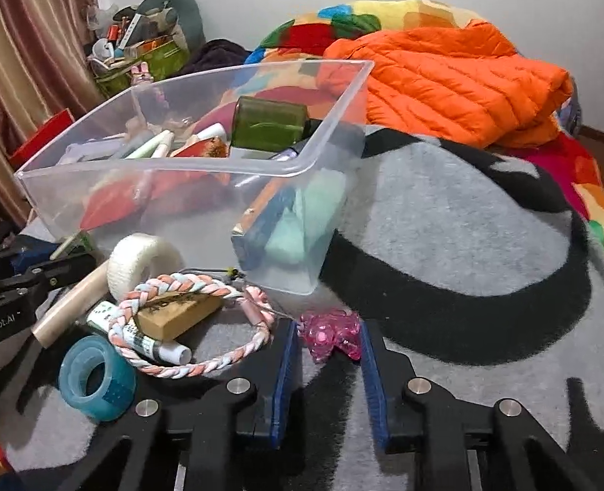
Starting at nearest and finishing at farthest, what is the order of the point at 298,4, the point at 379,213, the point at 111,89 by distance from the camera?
the point at 379,213 < the point at 298,4 < the point at 111,89

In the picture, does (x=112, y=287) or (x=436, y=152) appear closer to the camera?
(x=112, y=287)

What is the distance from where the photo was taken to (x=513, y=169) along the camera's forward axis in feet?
0.541

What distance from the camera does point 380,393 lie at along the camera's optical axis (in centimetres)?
7.5

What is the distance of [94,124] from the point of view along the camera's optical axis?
22.8cm

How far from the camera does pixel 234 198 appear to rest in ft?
0.344

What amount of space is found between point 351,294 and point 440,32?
57.3 cm

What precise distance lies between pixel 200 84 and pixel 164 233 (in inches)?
6.74

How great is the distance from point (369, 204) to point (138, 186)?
0.429ft

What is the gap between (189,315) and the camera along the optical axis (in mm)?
123

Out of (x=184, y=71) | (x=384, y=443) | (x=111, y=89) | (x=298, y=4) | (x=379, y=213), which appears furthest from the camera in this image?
(x=111, y=89)

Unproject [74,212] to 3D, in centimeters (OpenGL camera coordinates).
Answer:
(-15.6, 2.3, -16.3)

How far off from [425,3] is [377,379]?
921 millimetres

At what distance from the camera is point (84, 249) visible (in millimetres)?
179

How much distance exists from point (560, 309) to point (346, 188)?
5.55 inches

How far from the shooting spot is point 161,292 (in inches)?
4.74

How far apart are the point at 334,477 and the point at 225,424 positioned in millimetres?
55

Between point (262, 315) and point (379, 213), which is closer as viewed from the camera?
point (262, 315)

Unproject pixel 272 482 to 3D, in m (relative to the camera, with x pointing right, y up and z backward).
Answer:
(-0.012, -0.086, -0.085)

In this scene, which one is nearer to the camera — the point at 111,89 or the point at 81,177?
the point at 81,177

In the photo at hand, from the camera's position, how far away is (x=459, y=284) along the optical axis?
0.135 meters

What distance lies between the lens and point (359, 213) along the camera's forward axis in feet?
0.587

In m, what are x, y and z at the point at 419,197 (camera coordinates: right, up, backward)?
(0.073, 0.031, -0.178)
